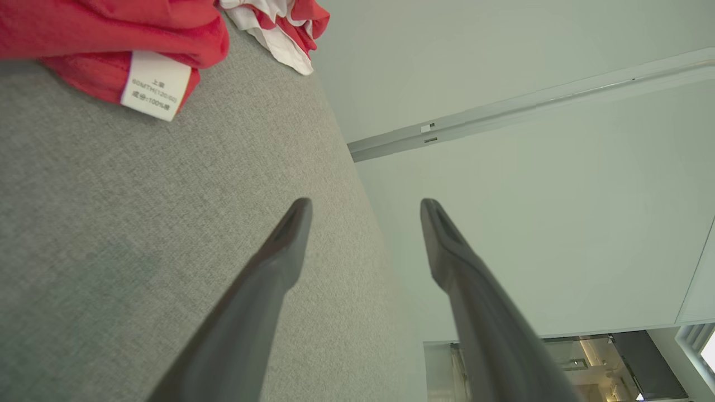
From the lens, the garment near (101, 34) is about 89 millimeters away.
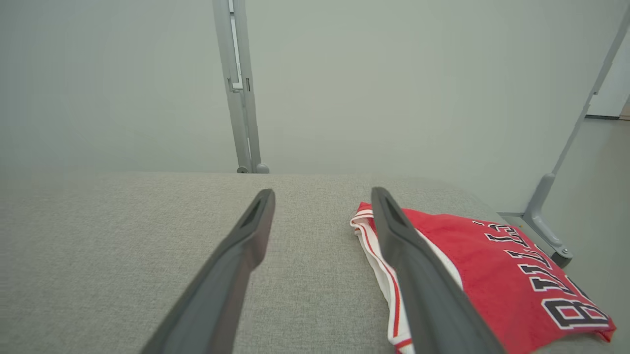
From the lens, point (350, 249) is about 281 millimeters away.
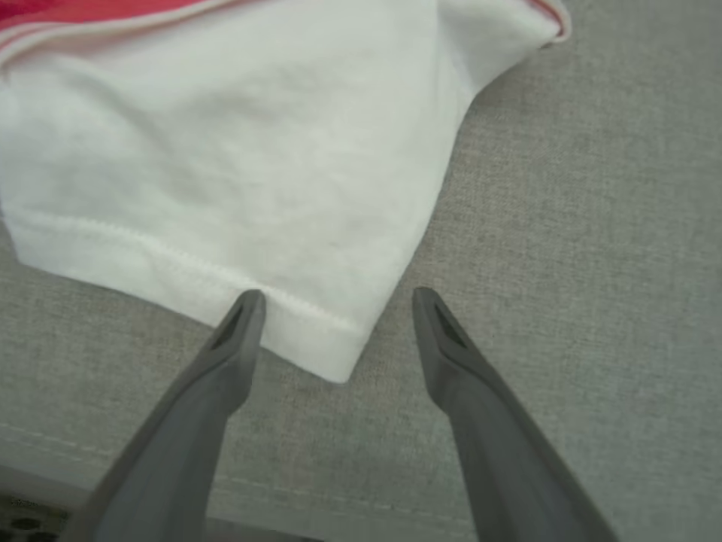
From the lens, point (1, 357) is about 102 millimeters away.
